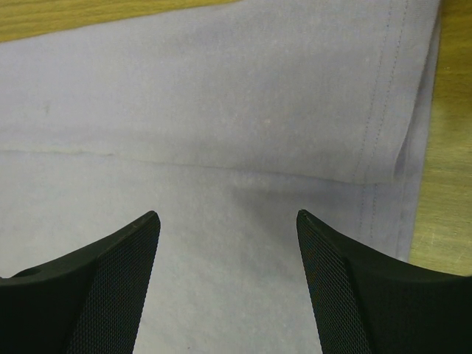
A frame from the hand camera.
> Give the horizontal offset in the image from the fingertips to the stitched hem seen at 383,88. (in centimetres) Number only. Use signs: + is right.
8.1
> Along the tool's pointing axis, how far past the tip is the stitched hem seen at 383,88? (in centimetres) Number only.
4.8
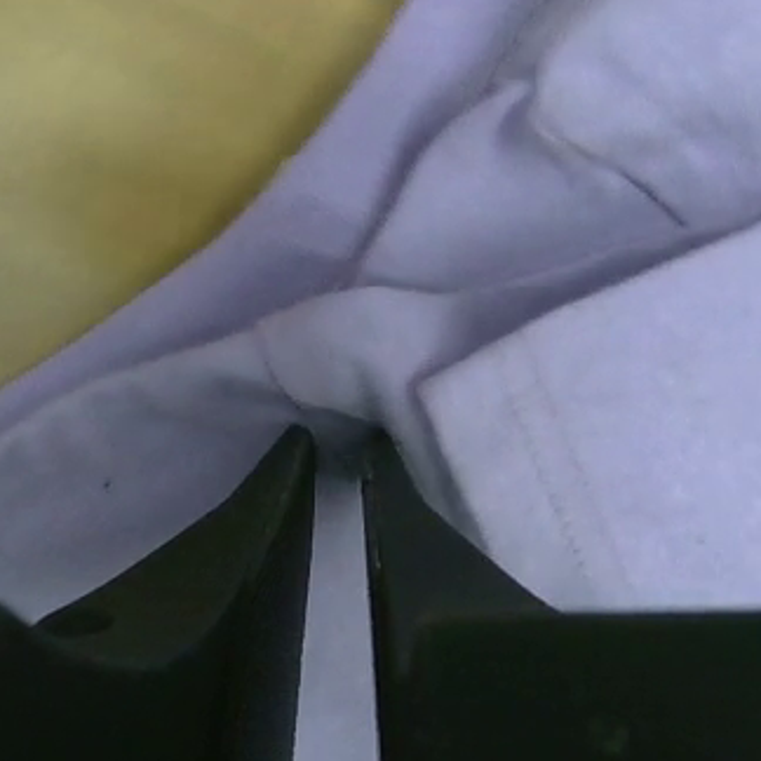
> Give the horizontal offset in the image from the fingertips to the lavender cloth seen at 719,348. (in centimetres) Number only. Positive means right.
6.4
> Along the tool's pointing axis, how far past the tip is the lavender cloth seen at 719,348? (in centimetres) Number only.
1.5
